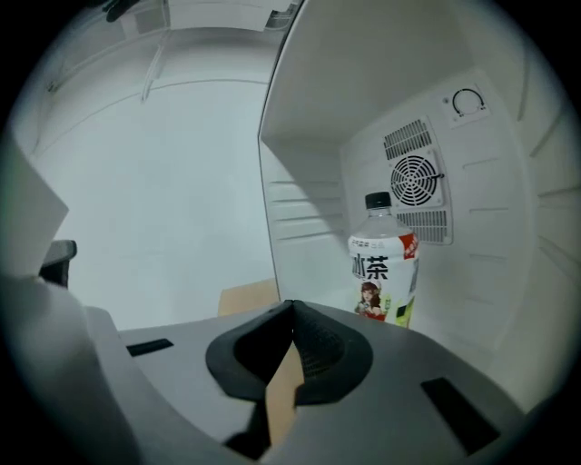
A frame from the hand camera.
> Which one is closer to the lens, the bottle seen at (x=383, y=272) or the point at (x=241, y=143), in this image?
The bottle seen at (x=383, y=272).
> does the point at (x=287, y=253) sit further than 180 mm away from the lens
Yes.
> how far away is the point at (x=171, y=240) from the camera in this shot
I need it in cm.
Around 62 cm.
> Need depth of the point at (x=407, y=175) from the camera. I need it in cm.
Around 18 cm.
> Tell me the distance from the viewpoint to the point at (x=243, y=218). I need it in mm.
Around 764 mm.
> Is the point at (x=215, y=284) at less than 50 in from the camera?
Yes.
